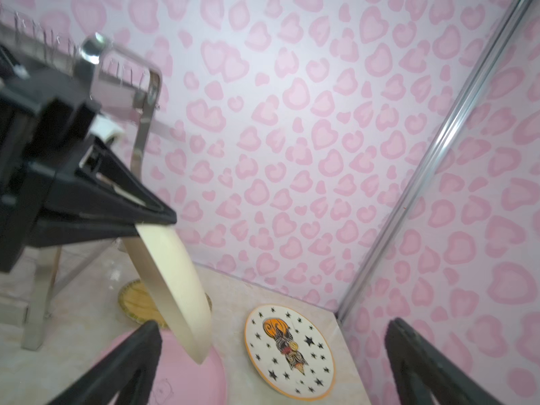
Is it the spot at pixel (290, 322) or the spot at pixel (487, 239) that's farther from the camera?
Answer: The spot at pixel (290, 322), I'd say.
Find the depth of the spot at pixel (385, 25). I need it in metres.
Answer: About 0.560 meters.
The spot at pixel (223, 149) closer than 1 meter to the lens? Write 1 for yes and 0 for no.
Answer: 1
Tell me how far into the scene the spot at pixel (229, 135) sits, measured from the camera. I need it in metres.
Answer: Somewhere near 0.601 meters.
Let me know whether the spot at pixel (376, 341) is farther from the camera than 0.3 meters. Write 1 for yes and 0 for no.
Answer: 1
